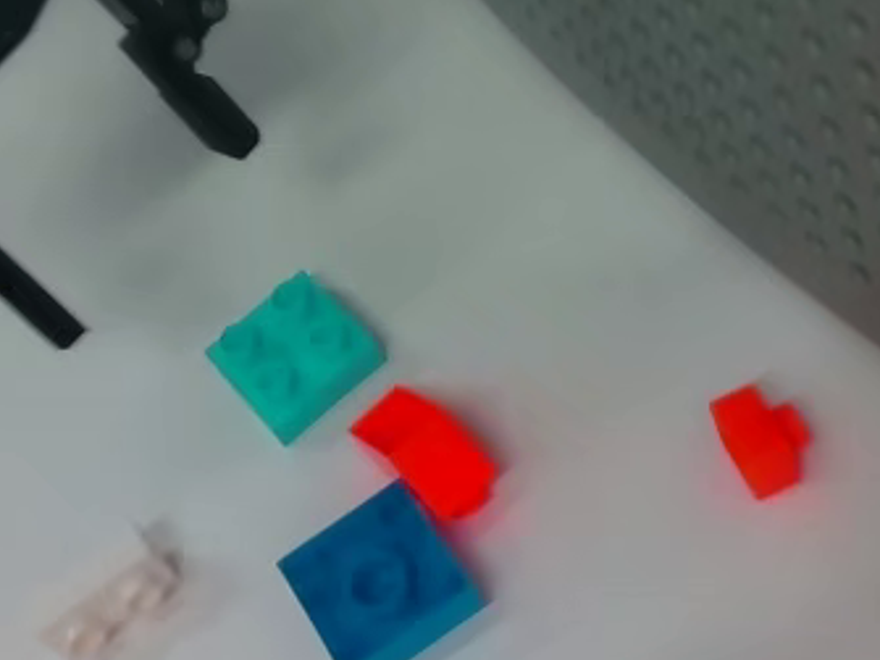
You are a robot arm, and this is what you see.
What gripper opening do I need for the teal block near (295, 356)? Roughly is fine. Answer in a sentence. The real-world width of the teal block near (295, 356) is close to 0.03 m.
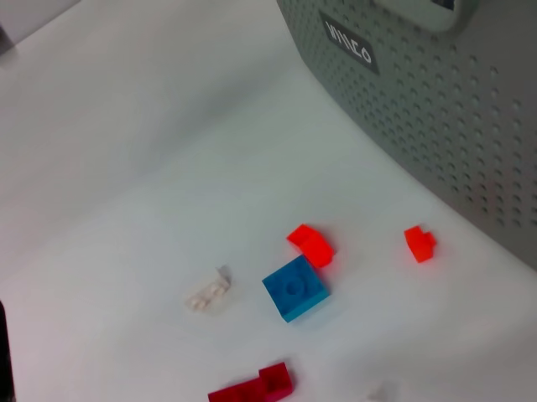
What gripper opening do I need for the red wedge-shaped block near (312, 244)? Roughly is fine. Answer in a sentence. The real-world width of the red wedge-shaped block near (312, 244) is close to 0.02 m.
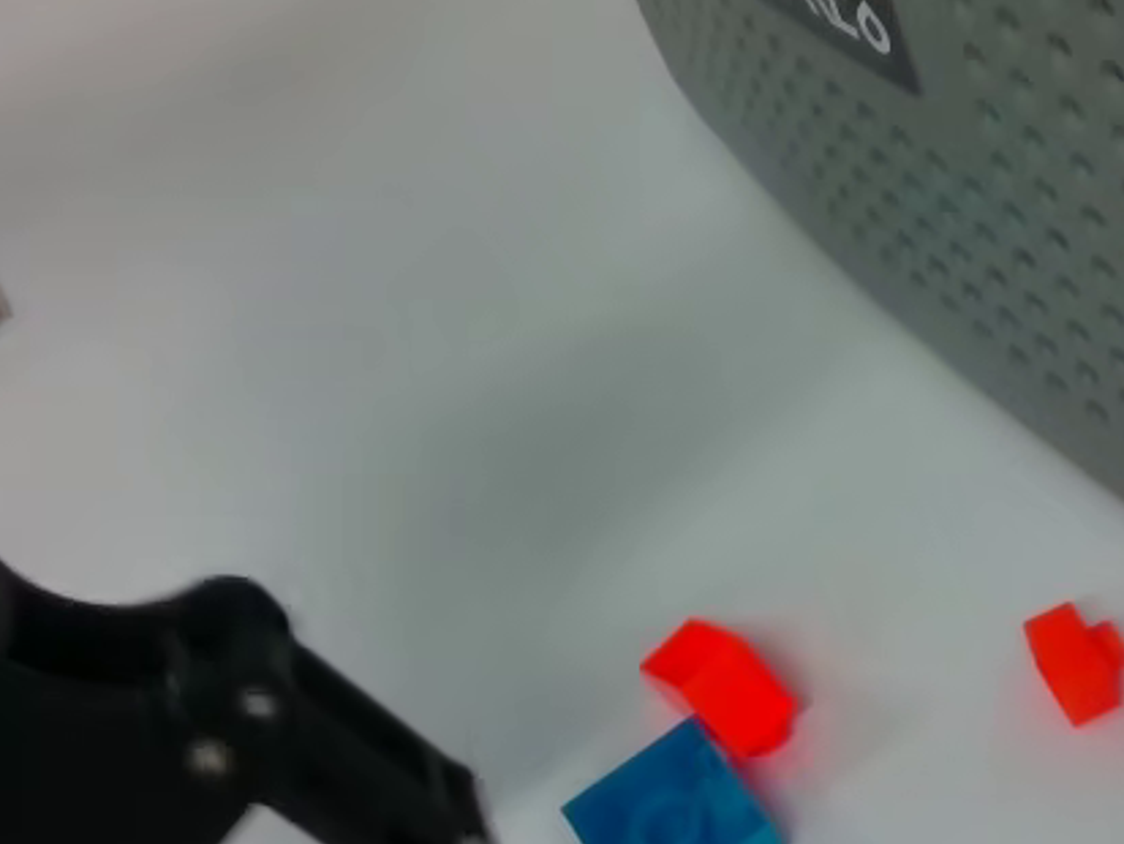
What gripper opening do I need for the bright red block near (722, 682)? Roughly is fine. Answer in a sentence. The real-world width of the bright red block near (722, 682) is close to 0.02 m.
